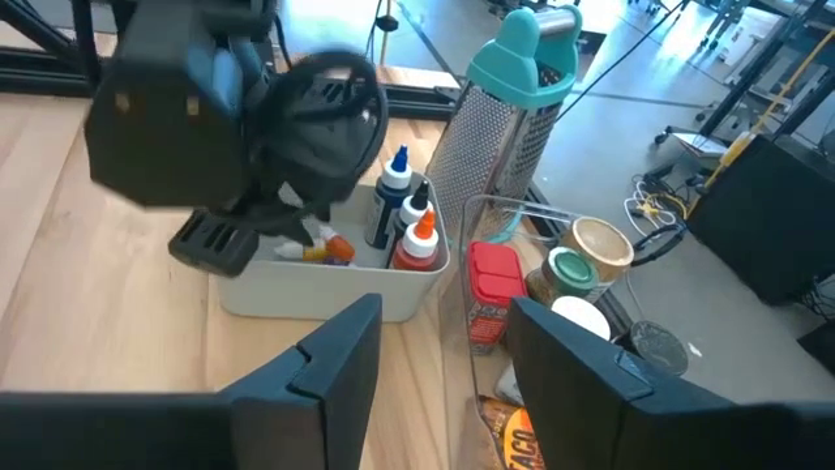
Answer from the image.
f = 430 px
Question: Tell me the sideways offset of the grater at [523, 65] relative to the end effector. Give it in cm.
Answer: right 8.3

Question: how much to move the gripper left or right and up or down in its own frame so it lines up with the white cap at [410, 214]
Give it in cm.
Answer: left 1.5, then down 5.4

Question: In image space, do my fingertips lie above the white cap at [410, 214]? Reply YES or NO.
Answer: NO

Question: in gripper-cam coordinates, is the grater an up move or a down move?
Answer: up

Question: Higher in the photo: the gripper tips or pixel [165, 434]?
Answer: the gripper tips

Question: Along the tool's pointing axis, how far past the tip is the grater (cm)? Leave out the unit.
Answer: 29.7

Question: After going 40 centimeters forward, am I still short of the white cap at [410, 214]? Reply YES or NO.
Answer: NO

